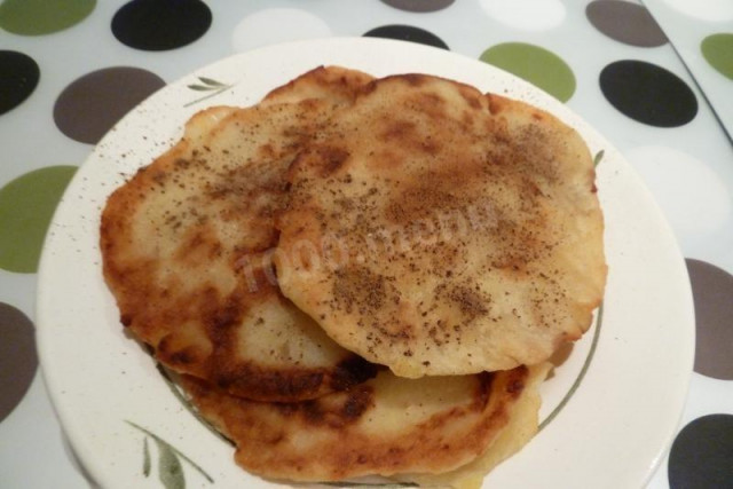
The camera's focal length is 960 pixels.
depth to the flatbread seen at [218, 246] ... 14.7 in
